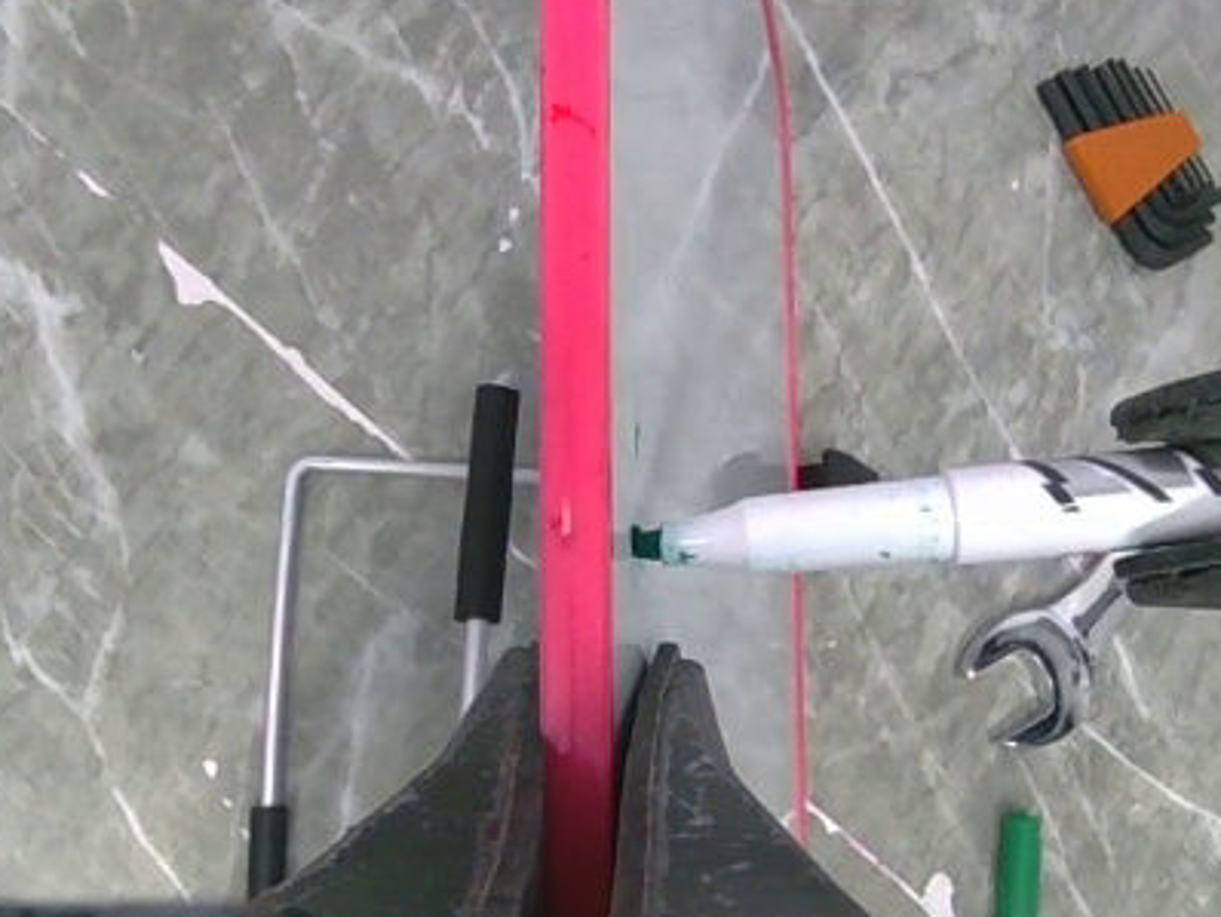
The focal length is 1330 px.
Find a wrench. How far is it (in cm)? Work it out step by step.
Pixel: (1044, 630)
Endpoints: (1028, 605), (1085, 710)
Span in the image = √((1085 - 1028)² + (710 - 605)²) = 119 px
True span ≈ 3.8 cm
Depth = focal length × true span / span in the image = 1330 × 3.8 / 119 = 42.5 cm
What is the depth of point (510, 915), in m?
0.08
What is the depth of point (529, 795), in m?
0.10
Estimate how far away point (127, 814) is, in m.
0.35
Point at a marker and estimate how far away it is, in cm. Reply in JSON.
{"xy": [1133, 498], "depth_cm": 12.8}
